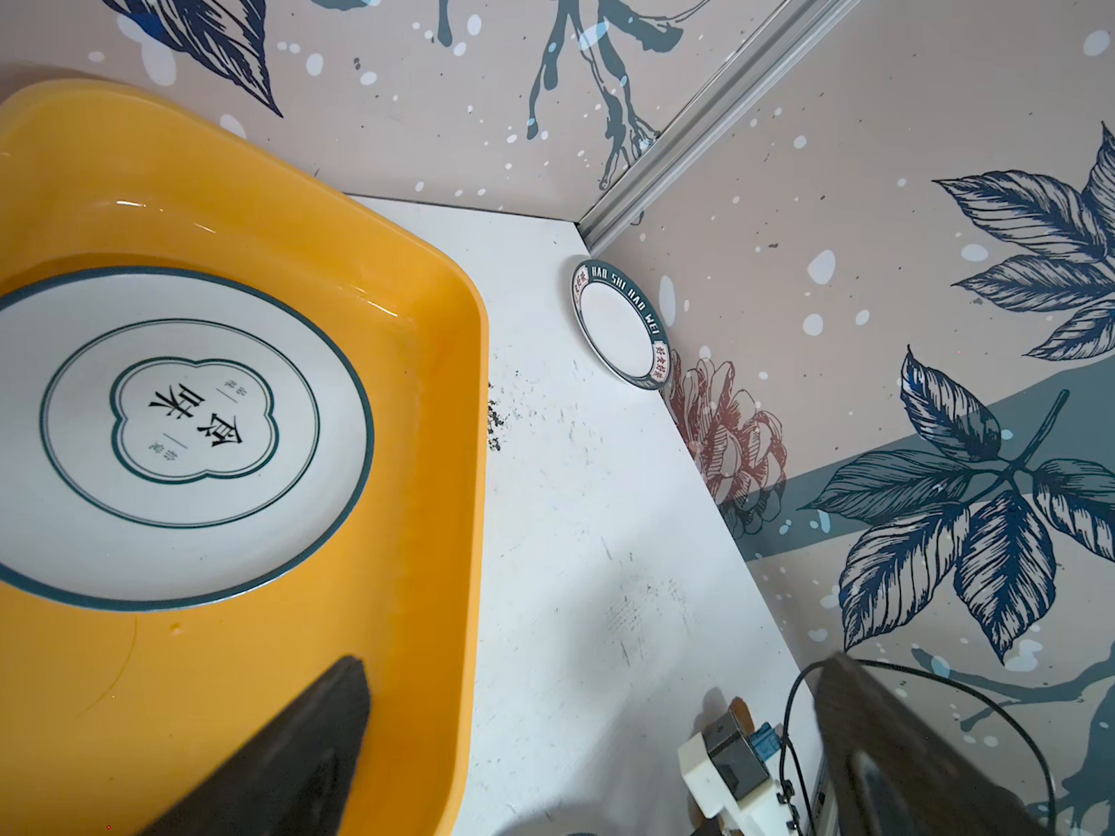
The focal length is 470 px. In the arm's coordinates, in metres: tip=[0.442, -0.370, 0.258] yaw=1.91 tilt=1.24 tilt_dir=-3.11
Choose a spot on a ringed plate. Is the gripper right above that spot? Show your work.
Ringed plate: at (141, 434)
Going straight down, the gripper lands at: (270, 751)
Gap right in the picture ≈ -0.108 m
Gap up in the picture ≈ 0.120 m
Picture right, in the arm's axes = (cos(yaw), sin(yaw)) = (cos(1.91), sin(1.91)) = (-0.333, 0.943)
Picture up, in the arm's axes = (-sin(yaw), cos(yaw)) = (-0.943, -0.333)
Move = gap right · picture right + gap up · picture up = -0.108 · (-0.333, 0.943) + 0.120 · (-0.943, -0.333) = (-0.077, -0.142) m
Target = tip + move = (0.442, -0.370) + (-0.077, -0.142) = (0.365, -0.512) m
Distance to move = √((-0.077)² + (-0.142)²) = 0.162 m
Lined up (within 0.02 m)? 0.162 ≥ 0.02, so no
